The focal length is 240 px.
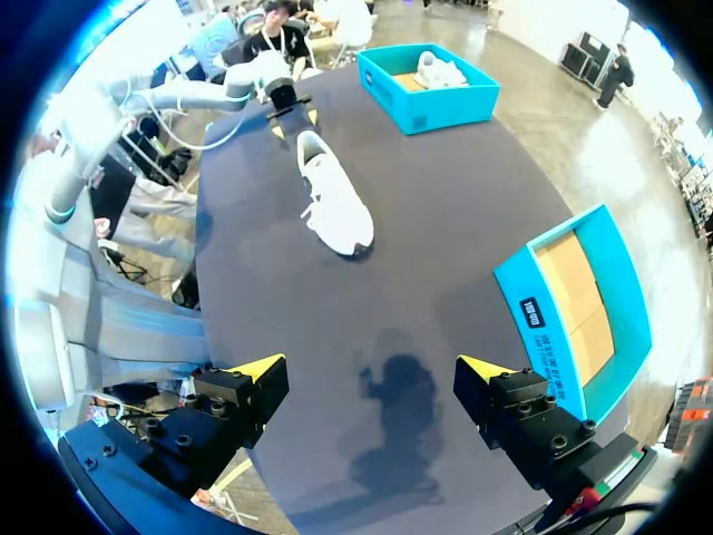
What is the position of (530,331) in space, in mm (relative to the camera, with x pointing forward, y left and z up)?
(348, -290, -105)

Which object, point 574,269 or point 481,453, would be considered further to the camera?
point 574,269

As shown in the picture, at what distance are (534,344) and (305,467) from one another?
0.514m

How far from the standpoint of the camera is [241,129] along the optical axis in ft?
2.082

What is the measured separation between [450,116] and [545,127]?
6.996ft

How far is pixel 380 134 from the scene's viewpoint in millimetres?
551

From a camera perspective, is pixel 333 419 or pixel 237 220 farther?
pixel 237 220

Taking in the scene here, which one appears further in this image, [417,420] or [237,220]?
[237,220]

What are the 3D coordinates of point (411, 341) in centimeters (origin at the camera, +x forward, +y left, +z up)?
(40.9, -7.1, -12.2)

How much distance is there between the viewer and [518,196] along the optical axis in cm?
47.1

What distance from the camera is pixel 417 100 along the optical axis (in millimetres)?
433

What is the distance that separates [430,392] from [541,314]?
239mm

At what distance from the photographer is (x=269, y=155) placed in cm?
56.9

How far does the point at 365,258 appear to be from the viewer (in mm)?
459

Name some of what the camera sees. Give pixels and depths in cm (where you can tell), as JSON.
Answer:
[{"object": "shoe", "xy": [335, 201], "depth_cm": 40.8}, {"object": "empty shoebox", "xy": [579, 313]}]

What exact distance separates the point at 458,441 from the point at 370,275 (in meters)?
0.377

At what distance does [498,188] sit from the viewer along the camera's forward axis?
48.0 centimetres

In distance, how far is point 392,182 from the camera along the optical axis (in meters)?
0.503
